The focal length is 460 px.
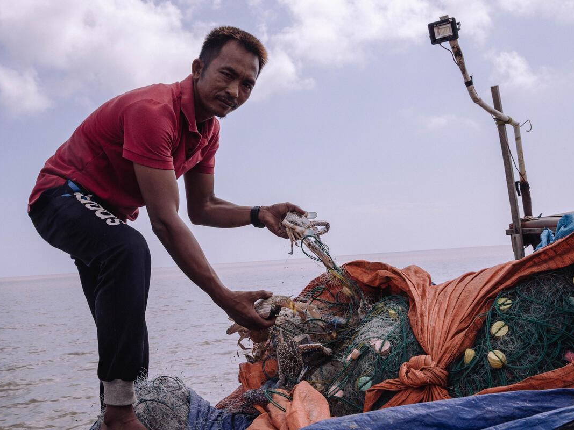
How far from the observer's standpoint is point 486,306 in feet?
7.19

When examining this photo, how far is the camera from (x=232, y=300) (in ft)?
6.88

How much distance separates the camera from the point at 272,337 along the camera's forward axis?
2.56m

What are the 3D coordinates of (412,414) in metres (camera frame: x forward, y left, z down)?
(1.39, -0.37, 0.60)

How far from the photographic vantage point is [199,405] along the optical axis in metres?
2.36

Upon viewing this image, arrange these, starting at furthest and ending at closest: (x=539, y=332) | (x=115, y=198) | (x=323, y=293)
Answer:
(x=323, y=293) > (x=115, y=198) > (x=539, y=332)

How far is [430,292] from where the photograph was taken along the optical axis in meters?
2.43

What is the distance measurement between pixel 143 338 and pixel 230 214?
3.90 feet

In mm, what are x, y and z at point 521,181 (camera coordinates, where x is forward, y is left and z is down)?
(6424, -3218, -463)

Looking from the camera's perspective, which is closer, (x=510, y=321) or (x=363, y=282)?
(x=510, y=321)

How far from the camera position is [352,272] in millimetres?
2798

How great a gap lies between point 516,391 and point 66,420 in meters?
3.76

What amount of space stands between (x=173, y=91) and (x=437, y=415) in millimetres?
1878

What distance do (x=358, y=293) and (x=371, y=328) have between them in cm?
35

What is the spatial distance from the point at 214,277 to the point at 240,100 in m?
0.98

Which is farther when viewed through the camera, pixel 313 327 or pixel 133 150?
pixel 313 327

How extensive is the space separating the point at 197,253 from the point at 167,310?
10.3 m

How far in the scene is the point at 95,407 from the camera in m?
4.40

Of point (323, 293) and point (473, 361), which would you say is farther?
point (323, 293)

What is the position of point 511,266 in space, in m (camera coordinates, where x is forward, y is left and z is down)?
(2.17, -1.04, 0.24)

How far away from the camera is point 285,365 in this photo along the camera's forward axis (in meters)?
2.40

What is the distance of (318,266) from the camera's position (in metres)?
2.79

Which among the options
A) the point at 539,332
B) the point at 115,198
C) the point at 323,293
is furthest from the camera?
the point at 323,293
